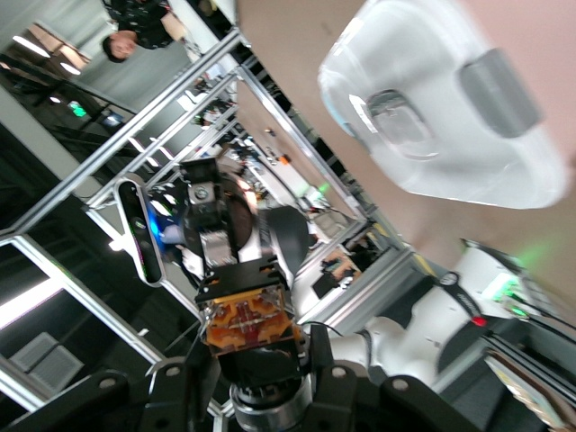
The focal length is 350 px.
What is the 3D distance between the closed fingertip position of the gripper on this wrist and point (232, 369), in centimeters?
3.3

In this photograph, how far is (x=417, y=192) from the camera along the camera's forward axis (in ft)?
1.674

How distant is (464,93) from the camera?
0.884 ft

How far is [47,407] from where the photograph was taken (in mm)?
98

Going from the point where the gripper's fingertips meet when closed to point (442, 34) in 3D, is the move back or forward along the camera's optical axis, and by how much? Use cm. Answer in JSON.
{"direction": "forward", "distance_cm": 8.3}

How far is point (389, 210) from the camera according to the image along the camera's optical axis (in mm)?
1424

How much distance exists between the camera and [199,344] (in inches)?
5.38

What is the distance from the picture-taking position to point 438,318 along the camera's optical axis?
85.2cm

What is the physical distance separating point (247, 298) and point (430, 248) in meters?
1.328

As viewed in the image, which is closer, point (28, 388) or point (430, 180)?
point (430, 180)

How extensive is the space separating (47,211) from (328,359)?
1.532 m

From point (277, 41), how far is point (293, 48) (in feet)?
0.343

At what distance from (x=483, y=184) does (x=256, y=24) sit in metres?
0.970

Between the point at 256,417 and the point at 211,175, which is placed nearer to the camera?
the point at 256,417

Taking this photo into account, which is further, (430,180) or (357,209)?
(357,209)

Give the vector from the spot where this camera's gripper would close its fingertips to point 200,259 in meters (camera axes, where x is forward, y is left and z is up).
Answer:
(0.149, 0.070, 0.022)

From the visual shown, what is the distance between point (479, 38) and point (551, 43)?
66mm

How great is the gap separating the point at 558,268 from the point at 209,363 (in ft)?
2.495

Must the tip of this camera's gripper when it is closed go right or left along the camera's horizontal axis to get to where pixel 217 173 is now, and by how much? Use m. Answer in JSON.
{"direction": "left", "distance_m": 0.050}

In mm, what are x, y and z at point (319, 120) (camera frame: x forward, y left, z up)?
(1268, -108, 354)

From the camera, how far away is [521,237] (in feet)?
2.272

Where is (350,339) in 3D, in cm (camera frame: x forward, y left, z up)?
(91.5, -15.9, -32.2)

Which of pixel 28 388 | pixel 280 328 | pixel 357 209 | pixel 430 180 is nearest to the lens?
pixel 280 328

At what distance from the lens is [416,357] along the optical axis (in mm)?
809

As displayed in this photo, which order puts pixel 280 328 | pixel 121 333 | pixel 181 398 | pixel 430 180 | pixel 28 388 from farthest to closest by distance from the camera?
pixel 121 333 > pixel 28 388 > pixel 430 180 > pixel 280 328 > pixel 181 398

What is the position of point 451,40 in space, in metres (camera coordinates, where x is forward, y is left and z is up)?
(0.245, -0.115, 0.126)

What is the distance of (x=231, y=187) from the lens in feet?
0.985
